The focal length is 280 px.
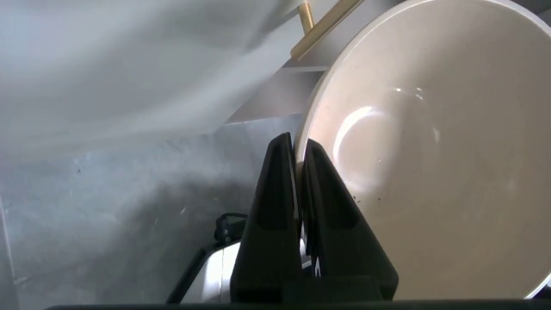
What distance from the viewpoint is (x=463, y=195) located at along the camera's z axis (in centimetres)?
18.2

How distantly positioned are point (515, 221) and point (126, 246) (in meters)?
0.69

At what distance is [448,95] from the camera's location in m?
0.18

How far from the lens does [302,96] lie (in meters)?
0.78

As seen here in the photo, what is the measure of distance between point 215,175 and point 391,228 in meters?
0.61

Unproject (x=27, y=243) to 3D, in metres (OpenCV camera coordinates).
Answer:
(-0.489, 0.165, 0.554)

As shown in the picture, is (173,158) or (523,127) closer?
(523,127)

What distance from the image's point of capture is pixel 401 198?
189 mm

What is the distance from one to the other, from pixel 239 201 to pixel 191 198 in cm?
13.0

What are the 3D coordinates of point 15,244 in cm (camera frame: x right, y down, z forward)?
(-50.5, 16.6, 54.4)

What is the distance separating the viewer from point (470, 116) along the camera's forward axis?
177mm

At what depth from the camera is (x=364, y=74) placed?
6.35 inches

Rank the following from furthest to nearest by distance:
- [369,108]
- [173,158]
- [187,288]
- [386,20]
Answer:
[173,158], [187,288], [369,108], [386,20]

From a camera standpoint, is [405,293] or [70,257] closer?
[405,293]

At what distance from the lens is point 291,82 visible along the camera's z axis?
0.76 metres

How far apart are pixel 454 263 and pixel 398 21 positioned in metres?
0.14

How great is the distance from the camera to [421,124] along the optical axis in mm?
187

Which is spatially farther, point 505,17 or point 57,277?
point 57,277

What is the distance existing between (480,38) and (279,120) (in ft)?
2.38

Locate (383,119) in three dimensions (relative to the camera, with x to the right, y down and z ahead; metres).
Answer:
(0.071, -0.026, 0.186)

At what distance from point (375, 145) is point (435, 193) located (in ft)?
0.17

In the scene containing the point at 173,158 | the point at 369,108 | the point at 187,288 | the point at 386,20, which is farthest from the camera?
the point at 173,158

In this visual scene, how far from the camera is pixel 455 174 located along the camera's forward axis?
185 mm
